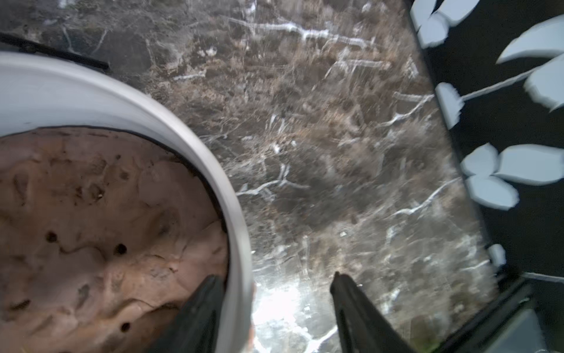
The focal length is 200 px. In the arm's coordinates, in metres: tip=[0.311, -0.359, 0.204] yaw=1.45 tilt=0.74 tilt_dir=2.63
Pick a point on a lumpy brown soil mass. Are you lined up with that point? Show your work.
Lumpy brown soil mass: at (114, 238)
Spot straight below the gripper: (231, 240)
Offset right in the picture ≈ -0.091 m
Offset up in the picture ≈ 0.015 m
Picture right, in the arm's axes = (cos(yaw), sin(yaw)) = (cos(1.45), sin(1.45)) = (0.121, 0.993)
Picture up, in the arm's axes = (-sin(yaw), cos(yaw)) = (-0.993, 0.121)
Move = offset right · picture right + offset up · picture up = -0.091 · (0.121, 0.993) + 0.015 · (-0.993, 0.121) = (-0.026, -0.089) m
New position = tip + move = (0.311, -0.359) + (-0.026, -0.089) = (0.285, -0.448) m
Length of the move = √((-0.026)² + (-0.089)²) = 0.093 m
Lined up (within 0.02 m)? 0.093 ≥ 0.02, so no
